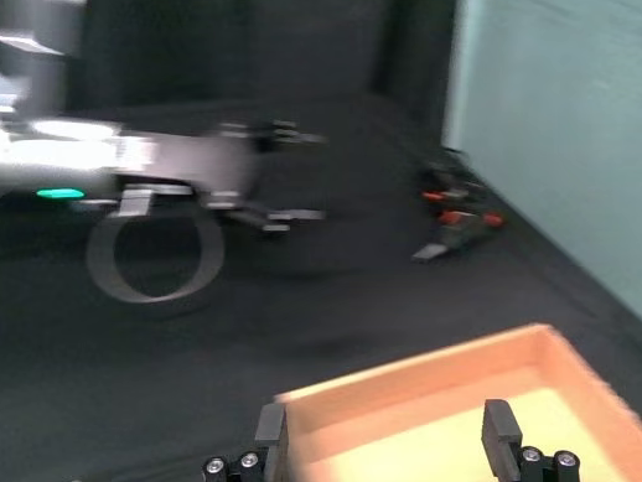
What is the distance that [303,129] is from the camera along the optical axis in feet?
2.259

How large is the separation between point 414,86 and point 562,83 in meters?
0.295

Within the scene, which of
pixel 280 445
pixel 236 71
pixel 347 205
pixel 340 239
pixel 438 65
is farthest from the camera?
pixel 438 65

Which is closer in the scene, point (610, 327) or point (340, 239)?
point (610, 327)

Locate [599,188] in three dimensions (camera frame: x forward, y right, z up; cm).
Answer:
(76.0, 44.8, 8.4)

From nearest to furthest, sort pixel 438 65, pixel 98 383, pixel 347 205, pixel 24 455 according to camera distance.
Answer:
1. pixel 24 455
2. pixel 98 383
3. pixel 347 205
4. pixel 438 65

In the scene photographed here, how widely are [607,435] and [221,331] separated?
0.286 m

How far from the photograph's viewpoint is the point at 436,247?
0.469 m

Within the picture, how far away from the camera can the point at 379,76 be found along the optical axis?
953mm

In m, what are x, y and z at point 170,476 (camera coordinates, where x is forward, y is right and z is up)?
(0.295, -0.090, -0.142)

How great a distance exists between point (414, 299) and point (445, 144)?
0.760 metres

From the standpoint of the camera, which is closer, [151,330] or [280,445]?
[280,445]

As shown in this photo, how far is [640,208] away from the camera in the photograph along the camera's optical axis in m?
0.694

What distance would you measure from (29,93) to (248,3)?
57.7 cm

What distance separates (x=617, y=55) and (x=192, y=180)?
2.196 ft

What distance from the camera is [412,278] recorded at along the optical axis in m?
0.450

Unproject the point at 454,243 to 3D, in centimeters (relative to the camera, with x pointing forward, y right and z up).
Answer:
(47.2, 13.1, -0.2)

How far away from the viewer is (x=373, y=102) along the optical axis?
784mm

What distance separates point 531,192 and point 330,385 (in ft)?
2.458

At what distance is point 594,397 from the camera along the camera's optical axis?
0.316 m

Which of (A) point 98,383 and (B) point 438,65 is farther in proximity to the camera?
(B) point 438,65

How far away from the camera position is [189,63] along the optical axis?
816 millimetres

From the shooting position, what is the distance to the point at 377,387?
12.65 inches
